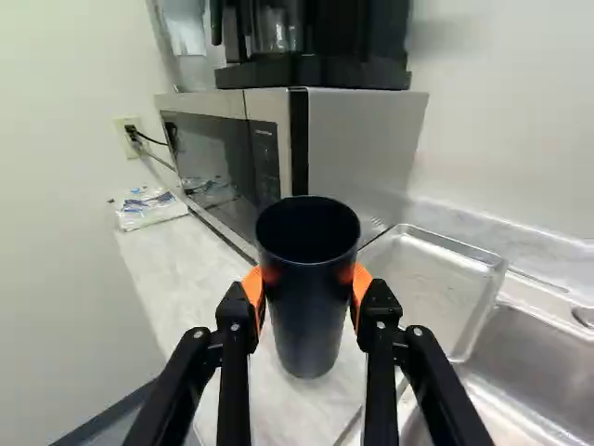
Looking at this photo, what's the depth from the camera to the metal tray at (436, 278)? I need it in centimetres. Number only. 44.5
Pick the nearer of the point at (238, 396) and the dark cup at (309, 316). point at (238, 396)
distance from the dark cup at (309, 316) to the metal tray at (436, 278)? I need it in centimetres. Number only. 39.3
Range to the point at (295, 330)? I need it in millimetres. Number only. 166
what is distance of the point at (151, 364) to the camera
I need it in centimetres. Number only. 98.8
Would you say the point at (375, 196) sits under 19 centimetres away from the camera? nope
